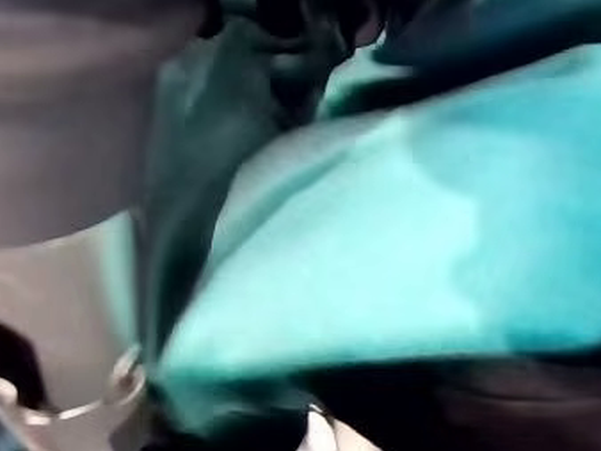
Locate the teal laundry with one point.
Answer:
(552, 174)

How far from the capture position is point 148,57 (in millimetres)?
69

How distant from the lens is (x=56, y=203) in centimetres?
7.6

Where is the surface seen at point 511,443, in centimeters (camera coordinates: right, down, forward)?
(3.8, 3.9, 9.9)

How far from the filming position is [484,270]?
0.08 metres

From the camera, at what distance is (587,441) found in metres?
0.10

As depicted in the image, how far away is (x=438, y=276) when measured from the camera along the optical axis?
3.07 inches

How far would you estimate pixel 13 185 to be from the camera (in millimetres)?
72

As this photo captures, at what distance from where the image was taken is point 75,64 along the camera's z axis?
6.5 centimetres

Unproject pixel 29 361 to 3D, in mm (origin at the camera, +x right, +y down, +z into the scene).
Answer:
(-42, 21, 90)

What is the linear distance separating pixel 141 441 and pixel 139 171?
0.172 ft

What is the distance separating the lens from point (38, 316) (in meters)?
0.09
